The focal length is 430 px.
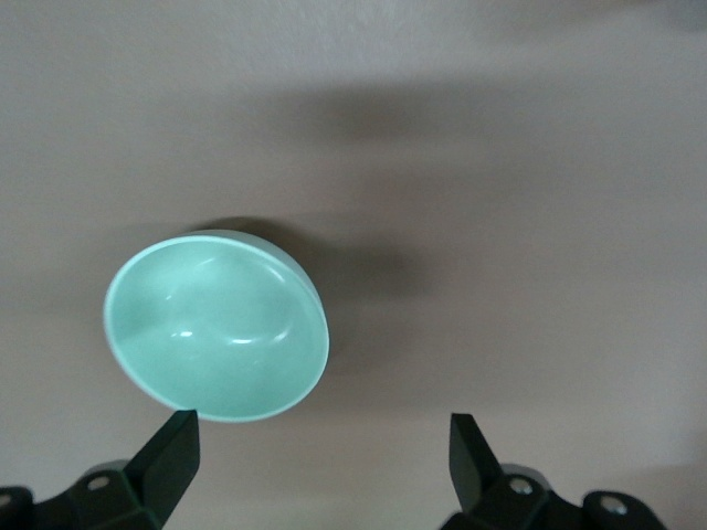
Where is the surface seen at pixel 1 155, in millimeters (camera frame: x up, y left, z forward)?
(70, 223, 266)

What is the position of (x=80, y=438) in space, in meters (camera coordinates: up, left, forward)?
(-0.153, 0.245, 0.376)

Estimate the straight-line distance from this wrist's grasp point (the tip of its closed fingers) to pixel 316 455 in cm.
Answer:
24.5

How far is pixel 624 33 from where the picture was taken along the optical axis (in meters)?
0.235

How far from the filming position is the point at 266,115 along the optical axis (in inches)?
10.04

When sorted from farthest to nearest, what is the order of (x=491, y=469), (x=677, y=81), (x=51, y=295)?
1. (x=51, y=295)
2. (x=677, y=81)
3. (x=491, y=469)

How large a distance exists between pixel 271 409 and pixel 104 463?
0.218m

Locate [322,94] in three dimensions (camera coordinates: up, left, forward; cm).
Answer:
(10.1, 2.0, 25.0)

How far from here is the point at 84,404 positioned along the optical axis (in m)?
0.358

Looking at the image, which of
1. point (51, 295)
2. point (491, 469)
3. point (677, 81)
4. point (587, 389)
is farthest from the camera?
point (587, 389)

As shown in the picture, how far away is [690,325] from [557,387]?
0.350ft

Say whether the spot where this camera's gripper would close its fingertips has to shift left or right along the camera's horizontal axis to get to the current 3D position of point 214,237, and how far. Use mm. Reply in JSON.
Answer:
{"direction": "left", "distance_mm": 67}

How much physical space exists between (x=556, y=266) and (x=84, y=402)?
391 millimetres

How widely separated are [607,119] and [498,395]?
0.219m

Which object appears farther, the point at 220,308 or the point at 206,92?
the point at 220,308

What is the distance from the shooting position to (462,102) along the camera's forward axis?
0.251m

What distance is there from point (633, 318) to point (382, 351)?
188 millimetres

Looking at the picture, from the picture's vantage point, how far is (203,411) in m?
0.292

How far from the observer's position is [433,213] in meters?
0.281

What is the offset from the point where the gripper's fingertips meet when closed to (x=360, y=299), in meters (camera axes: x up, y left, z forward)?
(0.036, -0.014, 0.147)

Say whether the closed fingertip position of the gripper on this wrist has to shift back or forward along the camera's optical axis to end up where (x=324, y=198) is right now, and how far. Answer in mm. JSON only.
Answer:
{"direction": "forward", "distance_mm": 114}

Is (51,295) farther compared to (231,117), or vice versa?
(51,295)

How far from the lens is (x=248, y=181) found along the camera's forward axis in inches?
10.75

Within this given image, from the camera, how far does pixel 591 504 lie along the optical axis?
0.097 meters

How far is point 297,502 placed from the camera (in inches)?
16.19

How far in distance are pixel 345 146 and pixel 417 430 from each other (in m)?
0.246

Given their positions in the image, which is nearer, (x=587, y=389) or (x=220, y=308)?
(x=220, y=308)
